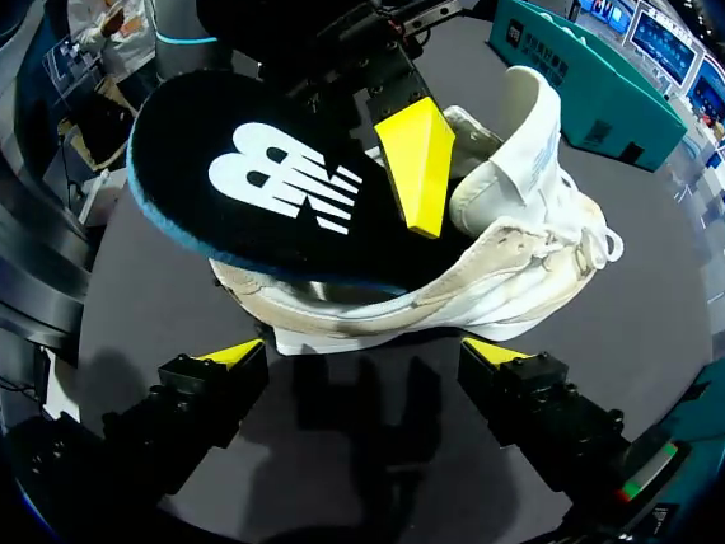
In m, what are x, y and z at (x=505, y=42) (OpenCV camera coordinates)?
(0.287, -0.444, 0.328)

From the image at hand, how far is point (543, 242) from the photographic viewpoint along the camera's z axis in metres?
0.099

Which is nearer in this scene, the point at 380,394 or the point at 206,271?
the point at 380,394

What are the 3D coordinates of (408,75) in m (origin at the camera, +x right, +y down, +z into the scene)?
(0.017, -0.069, 0.076)

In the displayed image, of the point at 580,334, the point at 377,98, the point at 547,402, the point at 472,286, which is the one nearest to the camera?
the point at 547,402

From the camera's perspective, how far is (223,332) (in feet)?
0.602

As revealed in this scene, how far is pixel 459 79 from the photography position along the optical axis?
309mm

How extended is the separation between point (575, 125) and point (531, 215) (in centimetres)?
32.7

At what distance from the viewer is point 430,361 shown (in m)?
0.177

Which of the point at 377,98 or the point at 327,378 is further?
the point at 327,378

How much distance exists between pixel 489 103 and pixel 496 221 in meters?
0.320

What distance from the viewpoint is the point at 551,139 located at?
0.205ft

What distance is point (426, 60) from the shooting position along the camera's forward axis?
0.332 meters

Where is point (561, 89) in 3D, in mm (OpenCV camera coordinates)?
(293, -256, 242)

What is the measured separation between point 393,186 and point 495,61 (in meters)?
0.521

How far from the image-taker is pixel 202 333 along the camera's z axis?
0.182m

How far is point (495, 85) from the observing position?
309 millimetres

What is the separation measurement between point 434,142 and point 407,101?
0.061 ft

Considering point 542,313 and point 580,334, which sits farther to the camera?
point 580,334

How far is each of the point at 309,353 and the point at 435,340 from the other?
0.087m

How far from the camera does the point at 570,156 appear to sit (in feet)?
0.833

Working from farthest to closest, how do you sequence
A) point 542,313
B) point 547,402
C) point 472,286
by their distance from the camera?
point 542,313
point 472,286
point 547,402
